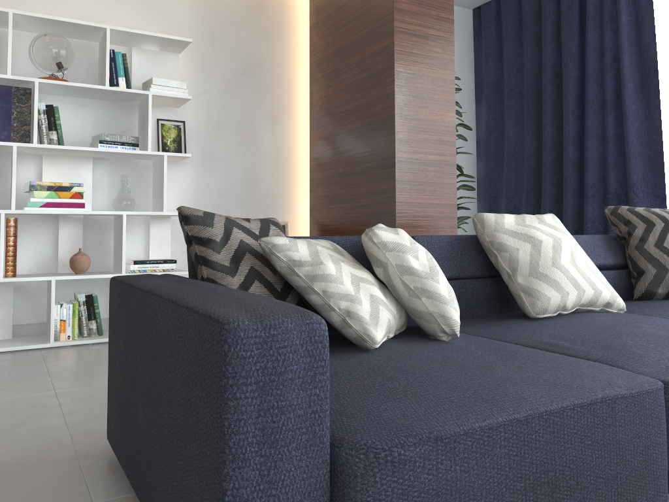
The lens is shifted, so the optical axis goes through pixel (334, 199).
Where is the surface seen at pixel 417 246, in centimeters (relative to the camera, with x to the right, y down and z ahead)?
(25, 14, 172)

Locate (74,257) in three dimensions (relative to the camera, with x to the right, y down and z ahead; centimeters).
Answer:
(-148, 33, 327)

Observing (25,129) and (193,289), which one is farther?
(25,129)

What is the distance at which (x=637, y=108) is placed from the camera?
375 centimetres

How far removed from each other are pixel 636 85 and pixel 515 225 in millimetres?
2202

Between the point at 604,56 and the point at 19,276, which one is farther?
the point at 604,56

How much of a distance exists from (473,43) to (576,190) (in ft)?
5.46

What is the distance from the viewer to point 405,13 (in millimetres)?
3347

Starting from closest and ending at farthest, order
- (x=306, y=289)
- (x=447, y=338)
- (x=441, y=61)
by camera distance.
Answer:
(x=306, y=289), (x=447, y=338), (x=441, y=61)

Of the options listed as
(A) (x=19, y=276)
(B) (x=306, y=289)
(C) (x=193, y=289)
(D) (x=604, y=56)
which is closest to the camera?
(C) (x=193, y=289)

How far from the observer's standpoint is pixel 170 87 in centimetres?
355

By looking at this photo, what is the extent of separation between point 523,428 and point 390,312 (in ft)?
1.87

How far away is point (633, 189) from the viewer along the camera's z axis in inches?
147

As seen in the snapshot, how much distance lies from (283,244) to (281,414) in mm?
709

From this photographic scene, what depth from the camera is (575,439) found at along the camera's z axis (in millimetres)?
1096

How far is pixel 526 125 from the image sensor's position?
4490mm

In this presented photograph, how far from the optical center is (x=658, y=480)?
48.1 inches

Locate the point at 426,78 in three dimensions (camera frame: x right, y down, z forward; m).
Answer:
(0.55, -0.71, 3.40)

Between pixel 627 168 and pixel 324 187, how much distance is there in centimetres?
199

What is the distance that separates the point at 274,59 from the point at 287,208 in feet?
3.55

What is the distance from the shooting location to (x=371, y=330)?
1.43m

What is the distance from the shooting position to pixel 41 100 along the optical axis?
11.2ft

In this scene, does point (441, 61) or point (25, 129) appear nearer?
point (25, 129)
